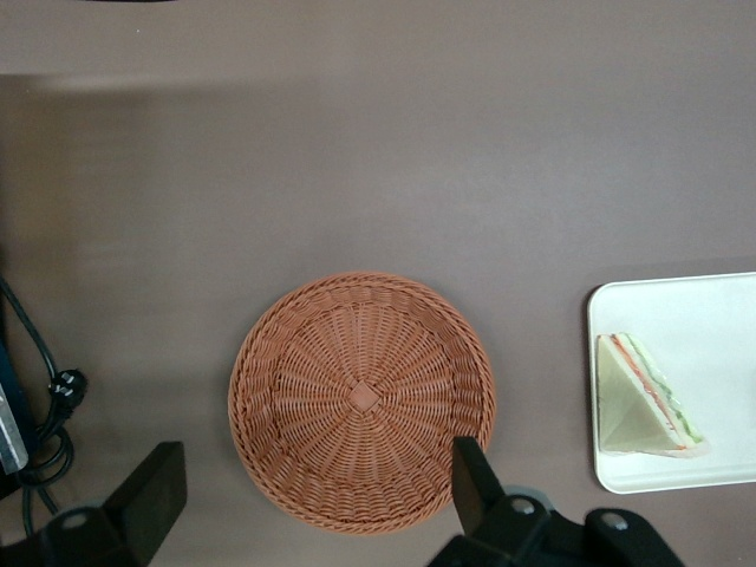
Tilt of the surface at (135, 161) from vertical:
90 deg
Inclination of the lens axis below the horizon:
87 deg
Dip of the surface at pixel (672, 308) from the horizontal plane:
0 deg
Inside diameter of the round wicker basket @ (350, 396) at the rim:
10.8 inches
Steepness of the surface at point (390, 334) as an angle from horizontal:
3 deg
